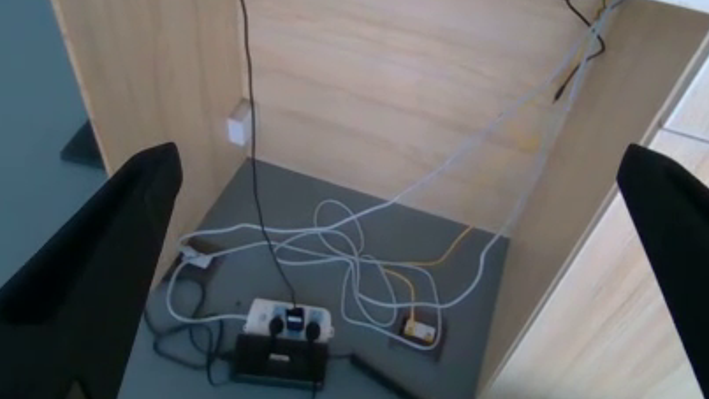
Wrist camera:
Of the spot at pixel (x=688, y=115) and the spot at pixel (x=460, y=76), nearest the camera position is the spot at pixel (x=688, y=115).
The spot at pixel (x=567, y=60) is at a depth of 1069 mm.
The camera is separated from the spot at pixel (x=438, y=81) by 1198 mm.
